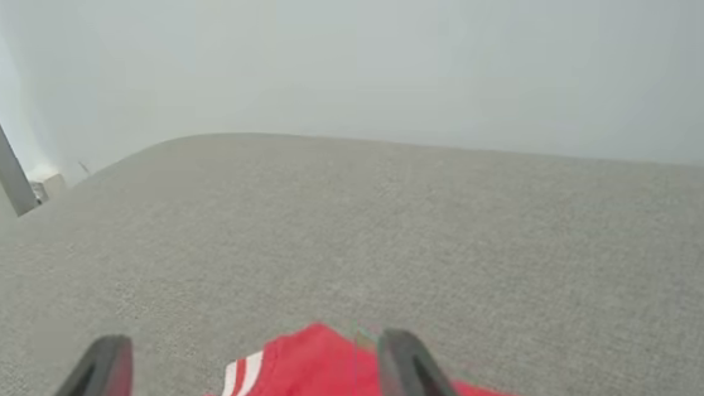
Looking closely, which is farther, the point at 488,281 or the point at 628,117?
the point at 628,117

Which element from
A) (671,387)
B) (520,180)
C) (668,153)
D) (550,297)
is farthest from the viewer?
(668,153)

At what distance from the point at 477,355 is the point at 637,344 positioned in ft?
0.186

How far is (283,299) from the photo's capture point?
302 mm

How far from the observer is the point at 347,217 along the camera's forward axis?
37.9 cm

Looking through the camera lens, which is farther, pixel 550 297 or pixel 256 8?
pixel 256 8

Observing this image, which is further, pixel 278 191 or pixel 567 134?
pixel 567 134

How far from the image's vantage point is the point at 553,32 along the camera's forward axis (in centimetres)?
57.5

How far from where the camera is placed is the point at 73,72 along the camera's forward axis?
36.94 inches

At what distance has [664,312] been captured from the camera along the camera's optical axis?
0.817 feet

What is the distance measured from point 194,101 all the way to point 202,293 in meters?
0.554

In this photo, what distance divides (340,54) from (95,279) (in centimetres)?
40.4

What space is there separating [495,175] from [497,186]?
18mm

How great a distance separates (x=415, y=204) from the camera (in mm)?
380

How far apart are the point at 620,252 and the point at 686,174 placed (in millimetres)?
106

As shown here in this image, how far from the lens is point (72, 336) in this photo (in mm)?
312

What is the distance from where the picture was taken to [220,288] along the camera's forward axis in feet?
1.065

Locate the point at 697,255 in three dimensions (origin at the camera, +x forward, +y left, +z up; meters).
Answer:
(0.283, -0.148, -0.026)

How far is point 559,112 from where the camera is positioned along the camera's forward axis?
23.46 inches

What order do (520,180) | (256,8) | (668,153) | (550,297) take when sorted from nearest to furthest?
(550,297) < (520,180) < (668,153) < (256,8)

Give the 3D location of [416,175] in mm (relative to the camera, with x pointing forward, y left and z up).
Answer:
(423, -42, 13)

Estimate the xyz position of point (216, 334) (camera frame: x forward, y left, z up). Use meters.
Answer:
(0.286, 0.064, -0.064)

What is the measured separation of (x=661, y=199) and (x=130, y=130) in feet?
2.515
